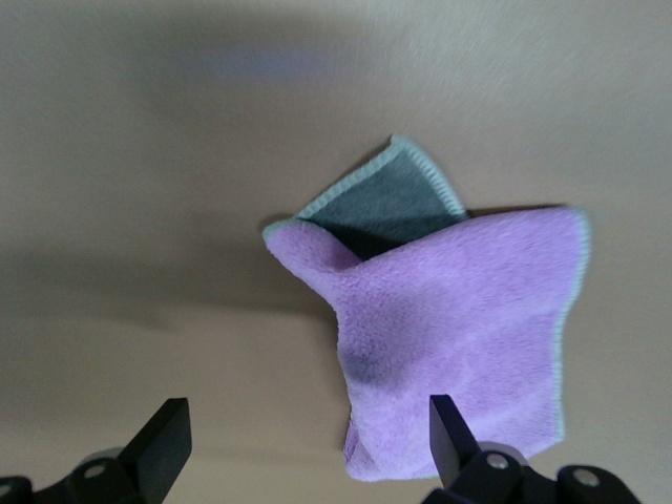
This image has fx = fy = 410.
Give me the direct distance from point (x=277, y=243) to point (x=145, y=242). (in inches) Tell me briefly.
2.5 inches

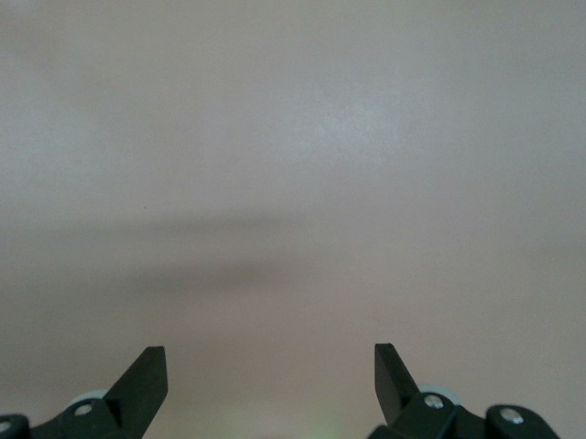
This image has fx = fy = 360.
Give me the direct distance from point (x=296, y=358) to point (x=237, y=65). (in inches) Tell me briefly.
21.0 inches

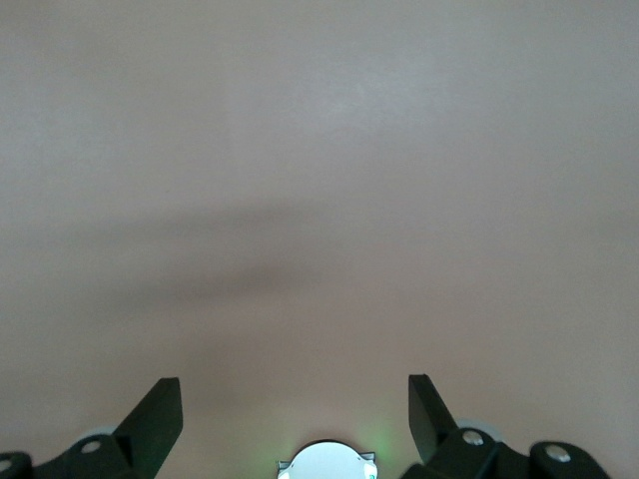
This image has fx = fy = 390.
Give me the direct distance from point (x=412, y=347) to point (x=132, y=179). (in inches) Tell me briefly.
21.2 inches

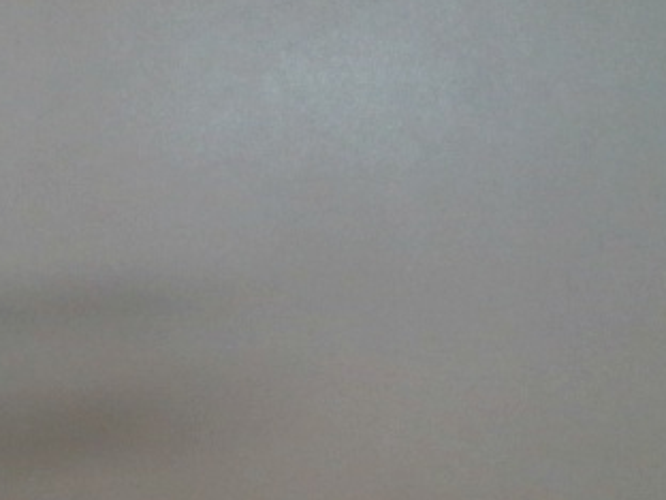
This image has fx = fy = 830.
Give me the direct distance from point (x=184, y=86) to point (x=449, y=86). (in inches) Tell me briefly.
7.6 inches

